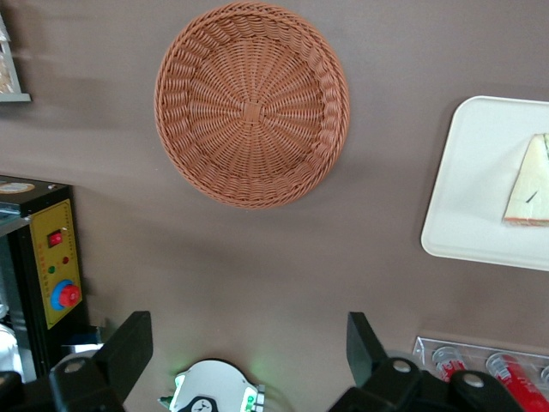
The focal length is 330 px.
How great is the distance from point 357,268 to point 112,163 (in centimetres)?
48.8

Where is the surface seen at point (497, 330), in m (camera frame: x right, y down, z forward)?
(0.415, 0.224, 0.620)

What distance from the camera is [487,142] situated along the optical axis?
0.509 metres

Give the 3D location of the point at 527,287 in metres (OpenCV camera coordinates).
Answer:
(0.442, 0.135, 0.584)

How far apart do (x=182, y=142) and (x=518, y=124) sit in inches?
20.40

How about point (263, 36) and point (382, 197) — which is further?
point (382, 197)

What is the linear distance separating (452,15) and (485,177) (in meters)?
0.245

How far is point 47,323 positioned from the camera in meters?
0.608

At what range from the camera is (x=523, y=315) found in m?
0.603

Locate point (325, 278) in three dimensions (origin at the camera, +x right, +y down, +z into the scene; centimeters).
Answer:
(9.2, 12.9, 63.0)

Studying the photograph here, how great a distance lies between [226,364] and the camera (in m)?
0.713

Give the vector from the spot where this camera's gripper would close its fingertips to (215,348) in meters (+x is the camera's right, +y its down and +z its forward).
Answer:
(-0.121, 0.247, 0.559)

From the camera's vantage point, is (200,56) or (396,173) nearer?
(200,56)

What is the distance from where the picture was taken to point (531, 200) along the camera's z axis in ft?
1.586

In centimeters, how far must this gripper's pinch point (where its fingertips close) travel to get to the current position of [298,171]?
40.0

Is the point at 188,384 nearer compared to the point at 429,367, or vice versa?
the point at 429,367

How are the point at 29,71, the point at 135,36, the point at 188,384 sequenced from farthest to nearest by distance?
the point at 188,384, the point at 29,71, the point at 135,36

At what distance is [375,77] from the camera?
0.500m

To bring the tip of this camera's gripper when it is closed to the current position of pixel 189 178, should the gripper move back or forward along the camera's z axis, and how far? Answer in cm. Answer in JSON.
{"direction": "forward", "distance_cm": 37.8}

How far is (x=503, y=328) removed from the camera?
2.025ft

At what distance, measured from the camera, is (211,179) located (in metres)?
0.554

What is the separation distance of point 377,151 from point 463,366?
426 millimetres

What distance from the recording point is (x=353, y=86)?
50.8cm

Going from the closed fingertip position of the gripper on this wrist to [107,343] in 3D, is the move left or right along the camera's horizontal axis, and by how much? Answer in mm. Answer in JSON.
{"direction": "left", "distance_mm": 49}

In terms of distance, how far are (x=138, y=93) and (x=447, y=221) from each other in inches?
22.13

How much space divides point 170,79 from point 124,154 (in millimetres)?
176

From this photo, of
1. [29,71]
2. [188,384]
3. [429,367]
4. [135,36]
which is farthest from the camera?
[188,384]
